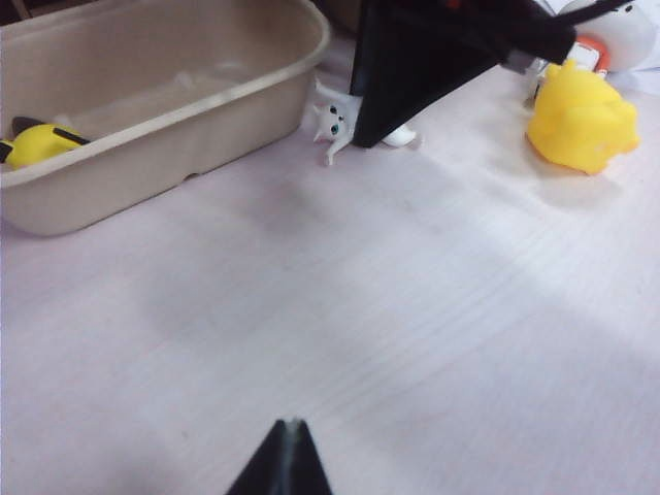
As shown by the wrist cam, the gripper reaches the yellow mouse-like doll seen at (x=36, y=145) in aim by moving up.
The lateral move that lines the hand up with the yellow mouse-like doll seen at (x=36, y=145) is 4.7 in left.
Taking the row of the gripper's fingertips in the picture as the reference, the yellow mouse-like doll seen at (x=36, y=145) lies above it.
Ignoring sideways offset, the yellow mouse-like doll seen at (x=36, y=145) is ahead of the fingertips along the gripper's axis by 5.1 in.
